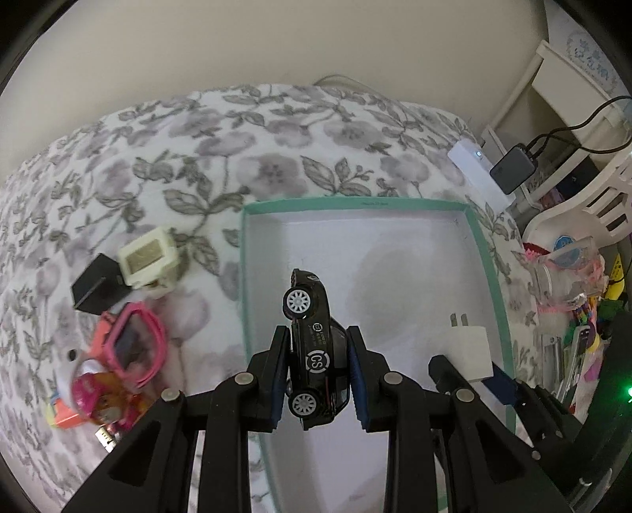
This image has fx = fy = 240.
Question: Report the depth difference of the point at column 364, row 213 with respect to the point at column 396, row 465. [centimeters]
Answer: 17.4 centimeters

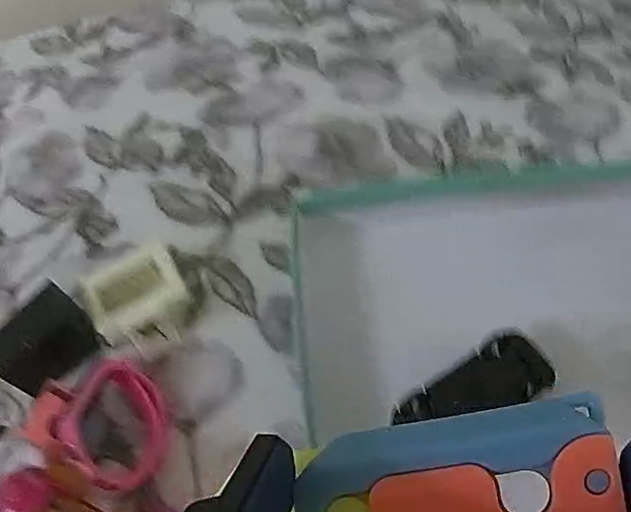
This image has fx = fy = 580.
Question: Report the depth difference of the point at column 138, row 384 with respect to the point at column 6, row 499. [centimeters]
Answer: 7.4 centimeters

